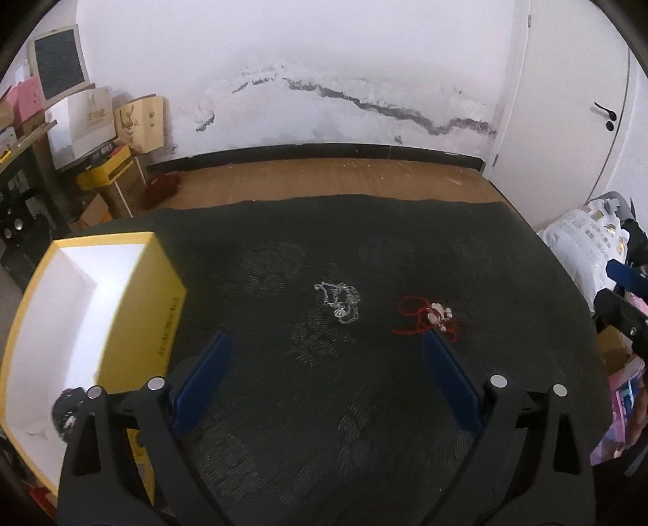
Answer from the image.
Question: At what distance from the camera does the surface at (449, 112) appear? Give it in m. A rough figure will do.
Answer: around 1.29 metres

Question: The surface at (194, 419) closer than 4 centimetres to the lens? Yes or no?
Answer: no

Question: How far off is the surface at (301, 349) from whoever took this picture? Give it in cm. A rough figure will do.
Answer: around 26 centimetres

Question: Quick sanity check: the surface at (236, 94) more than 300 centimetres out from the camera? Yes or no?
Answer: no

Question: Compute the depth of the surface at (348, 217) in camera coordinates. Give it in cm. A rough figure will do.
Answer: around 41 centimetres

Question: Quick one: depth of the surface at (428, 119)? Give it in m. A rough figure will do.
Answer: around 1.34 metres

